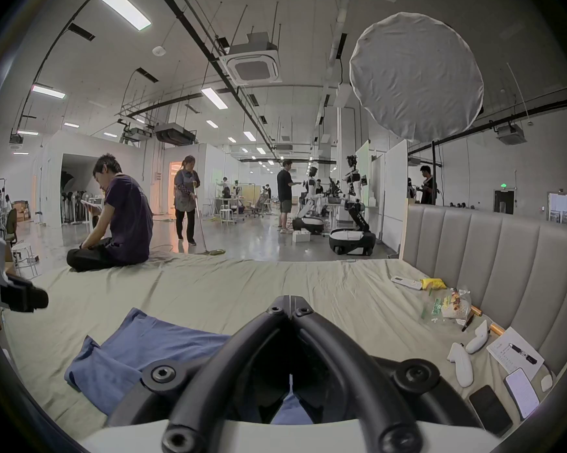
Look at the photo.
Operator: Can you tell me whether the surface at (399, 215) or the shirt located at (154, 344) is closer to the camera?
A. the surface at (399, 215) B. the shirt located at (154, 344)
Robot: B
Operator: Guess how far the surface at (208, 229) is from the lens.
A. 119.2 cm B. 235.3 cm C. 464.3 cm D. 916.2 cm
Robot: C
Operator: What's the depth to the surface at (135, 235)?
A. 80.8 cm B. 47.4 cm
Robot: A
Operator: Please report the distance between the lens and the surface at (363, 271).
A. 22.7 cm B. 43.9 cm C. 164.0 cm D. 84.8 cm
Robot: D
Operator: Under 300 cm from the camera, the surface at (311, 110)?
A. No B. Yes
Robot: A
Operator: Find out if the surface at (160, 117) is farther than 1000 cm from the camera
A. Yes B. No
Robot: B
